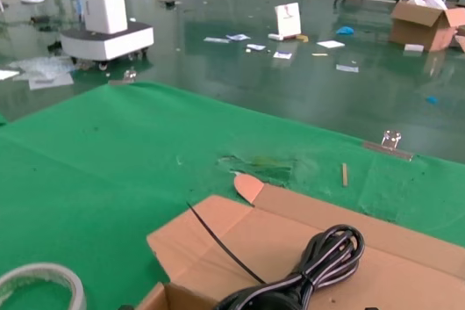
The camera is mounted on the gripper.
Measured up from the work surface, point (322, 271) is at 60mm.
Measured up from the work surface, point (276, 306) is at 89mm.
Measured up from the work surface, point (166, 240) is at 46mm.
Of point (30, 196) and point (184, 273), point (30, 196) is lower.
